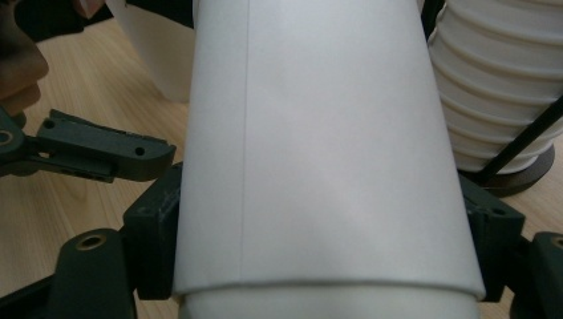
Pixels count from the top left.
depth of the surface at 211,53
(Unit: inches)
2.7 inches, roughly.
depth from camera for the white paper cup at 325,133
(Unit: inches)
Its depth is about 2.2 inches.
I want to know how far the surface at 150,95 is from the surface at 418,120. (Unit: inches)
It's about 10.8 inches.
how far is the surface at 211,53 from the white paper cup at 325,133 in real life
(Unit: inches)
Straight line: 1.4 inches.
